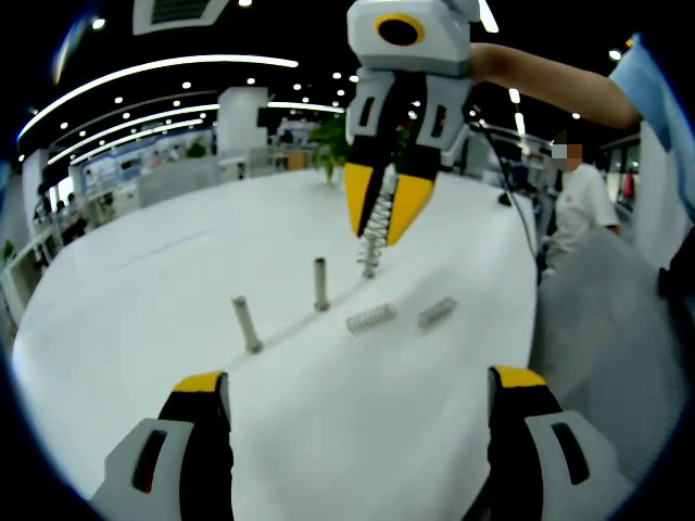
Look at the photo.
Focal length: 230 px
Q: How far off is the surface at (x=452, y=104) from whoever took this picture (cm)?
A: Its depth is about 11.1 cm.
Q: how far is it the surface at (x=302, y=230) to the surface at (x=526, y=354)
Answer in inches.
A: Around 15.9 in, point to point.
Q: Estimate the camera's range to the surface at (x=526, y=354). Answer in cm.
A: It's about 18.0 cm away.
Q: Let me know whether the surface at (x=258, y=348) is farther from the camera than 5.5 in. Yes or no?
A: Yes.
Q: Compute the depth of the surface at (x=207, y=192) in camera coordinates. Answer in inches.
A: Roughly 30.3 in.
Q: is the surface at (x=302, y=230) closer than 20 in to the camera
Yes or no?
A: Yes.
